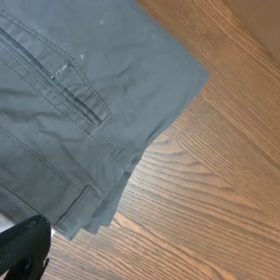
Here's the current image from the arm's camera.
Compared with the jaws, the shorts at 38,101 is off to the left.
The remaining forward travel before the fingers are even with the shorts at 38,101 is 6.1 inches.
